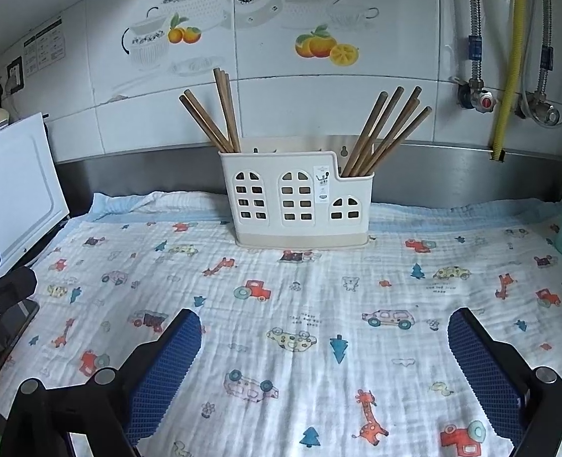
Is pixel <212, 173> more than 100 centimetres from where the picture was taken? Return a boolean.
false

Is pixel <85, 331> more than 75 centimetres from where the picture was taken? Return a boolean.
false

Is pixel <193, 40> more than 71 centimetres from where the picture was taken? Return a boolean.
false

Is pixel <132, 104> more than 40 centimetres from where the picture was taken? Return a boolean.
true

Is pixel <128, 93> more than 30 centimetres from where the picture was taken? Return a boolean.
true

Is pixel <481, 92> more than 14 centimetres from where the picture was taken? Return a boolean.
true

